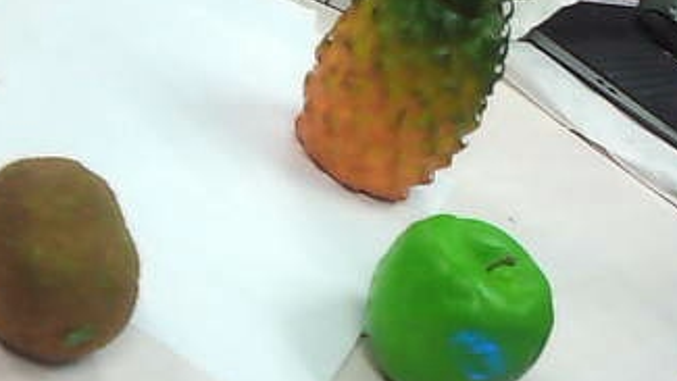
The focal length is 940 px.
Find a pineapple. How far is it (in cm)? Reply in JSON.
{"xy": [398, 88], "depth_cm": 50.4}
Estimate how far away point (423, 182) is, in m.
0.553
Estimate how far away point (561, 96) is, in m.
0.915
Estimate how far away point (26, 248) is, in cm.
30.0
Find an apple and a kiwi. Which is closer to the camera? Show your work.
Apple: at (459, 317), depth ≈ 37.8 cm
Kiwi: at (51, 250), depth ≈ 30.1 cm
Comparison: 30.1 < 37.8
Closer: kiwi
